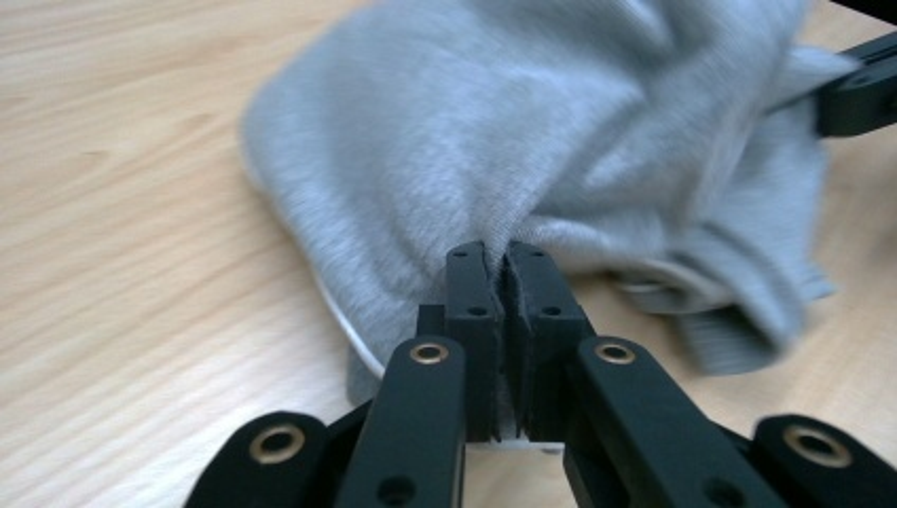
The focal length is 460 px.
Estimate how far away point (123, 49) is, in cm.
26.2
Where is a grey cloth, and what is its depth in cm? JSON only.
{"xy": [508, 149], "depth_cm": 13.4}
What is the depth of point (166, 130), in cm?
22.1
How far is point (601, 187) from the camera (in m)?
0.137
